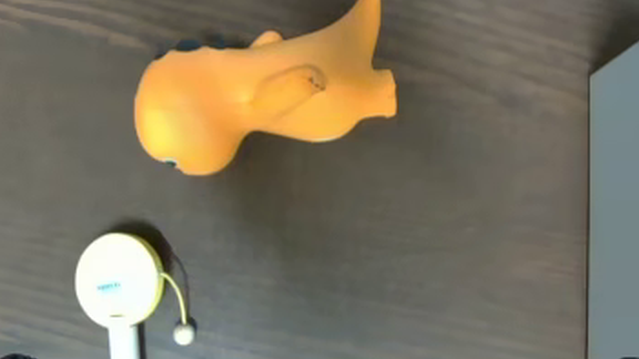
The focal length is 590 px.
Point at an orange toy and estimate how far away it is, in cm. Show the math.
Pixel: (297, 88)
Edges: (139, 134), (372, 53)
Apparent size = √((372 − 139)² + (134 − 53)²) = 247 px
Real size ≈ 13.0 cm
Distance = focal length × real size ÷ apparent size = 590 × 13.0 ÷ 247 = 31.1 cm
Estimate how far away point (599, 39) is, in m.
0.396
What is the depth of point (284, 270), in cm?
34.3
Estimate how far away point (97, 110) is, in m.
0.353
